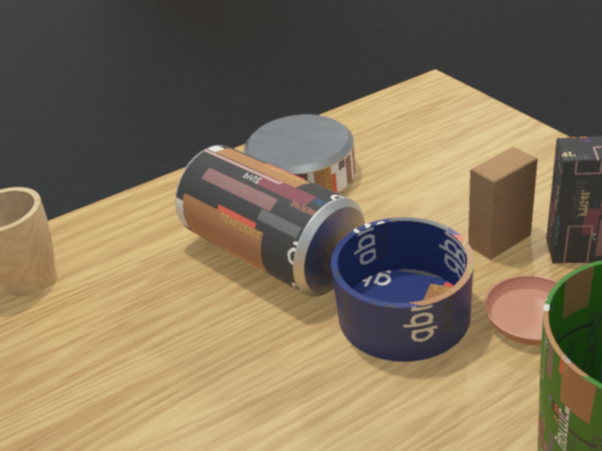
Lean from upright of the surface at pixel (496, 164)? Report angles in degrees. 90°
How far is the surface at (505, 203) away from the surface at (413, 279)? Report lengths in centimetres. 7.5 centimetres
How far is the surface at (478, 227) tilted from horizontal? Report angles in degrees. 90°
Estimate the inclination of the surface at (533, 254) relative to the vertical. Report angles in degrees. 90°
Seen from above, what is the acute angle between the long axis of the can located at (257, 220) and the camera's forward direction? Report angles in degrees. 42°
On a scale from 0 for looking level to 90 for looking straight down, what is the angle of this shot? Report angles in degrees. 36°
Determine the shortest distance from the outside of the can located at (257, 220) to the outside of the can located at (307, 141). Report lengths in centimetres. 0.8 centimetres
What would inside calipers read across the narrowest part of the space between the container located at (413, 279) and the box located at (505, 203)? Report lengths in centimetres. 3.3 centimetres
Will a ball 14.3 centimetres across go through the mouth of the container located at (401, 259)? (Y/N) N
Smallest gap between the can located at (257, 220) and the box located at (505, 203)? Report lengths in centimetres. 6.8 centimetres
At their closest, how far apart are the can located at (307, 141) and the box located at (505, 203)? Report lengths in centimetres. 11.0 centimetres
